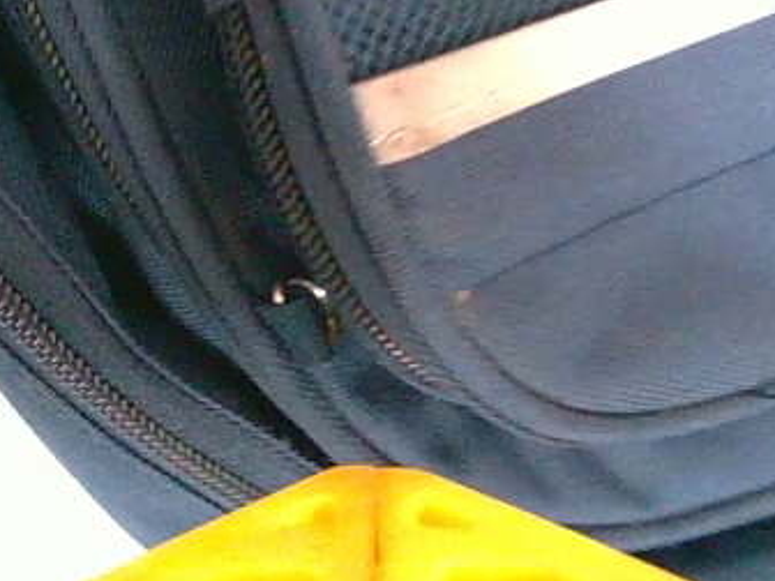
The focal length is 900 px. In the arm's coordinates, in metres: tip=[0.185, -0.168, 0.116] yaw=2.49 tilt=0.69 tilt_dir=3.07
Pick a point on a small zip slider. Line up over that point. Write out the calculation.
Small zip slider: at (298, 289)
Spot straight below the gripper: (209, 401)
Gap right in the picture ≈ 0.007 m
Gap up in the picture ≈ 0.018 m
Picture right, in the arm's axes = (cos(yaw), sin(yaw)) = (cos(2.49), sin(2.49)) = (-0.795, 0.606)
Picture up, in the arm's axes = (-sin(yaw), cos(yaw)) = (-0.606, -0.795)
Move = gap right × picture right + gap up × picture up = 0.007 × (-0.795, 0.606) + 0.018 × (-0.606, -0.795) = (-0.016, -0.010) m
Target = tip + move = (0.185, -0.168) + (-0.016, -0.010) = (0.169, -0.178) m
Length of the move = √((-0.016)² + (-0.010)²) = 0.019 m
Already lined up (within 0.02 m)? 0.019 < 0.02, so yes
